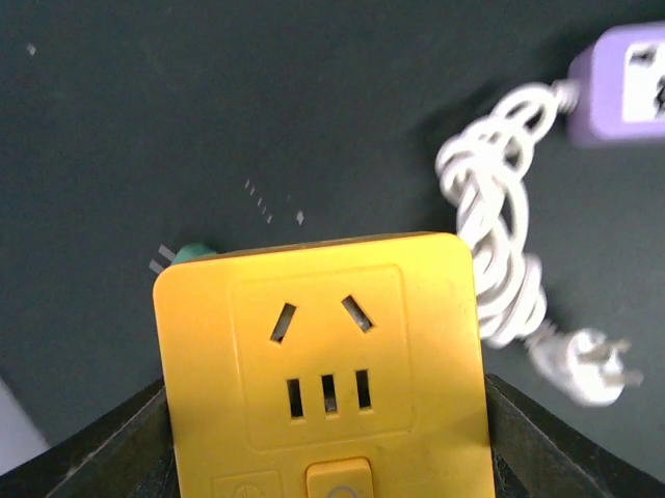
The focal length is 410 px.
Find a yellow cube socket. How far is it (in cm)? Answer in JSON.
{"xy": [322, 363], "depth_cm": 6.9}
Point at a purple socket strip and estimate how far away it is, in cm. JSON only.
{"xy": [619, 72], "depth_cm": 18.8}
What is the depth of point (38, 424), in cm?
32.5
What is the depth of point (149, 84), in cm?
26.9
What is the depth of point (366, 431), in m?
0.071
